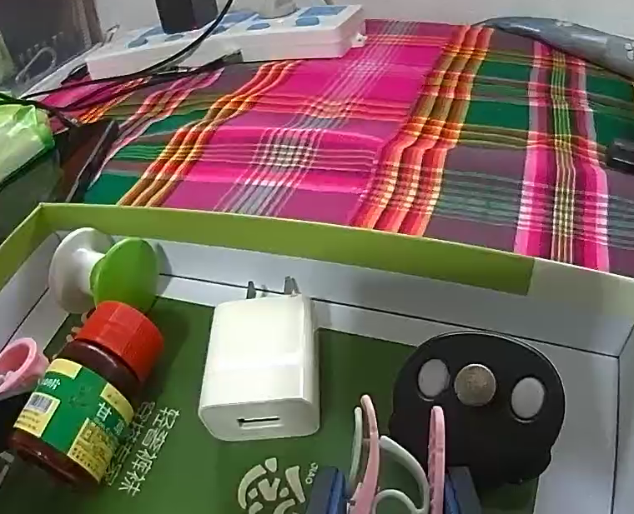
Q1. Is the point at (517, 57) or is the point at (364, 192) the farther one from the camera?
A1. The point at (517, 57)

Q2. Is the point at (397, 273) or is the point at (182, 261) the farther one from the camera?
A2. The point at (182, 261)

Q3. Is the point at (240, 253) or is the point at (304, 431) the farther one from the camera?
A3. The point at (240, 253)

Q4. At what distance from the camera does the point at (37, 34) appear?
A4. 50.6 cm

Q5. Using depth, how far is the point at (517, 57) from the point at (304, 431)?
A5. 32.9 cm

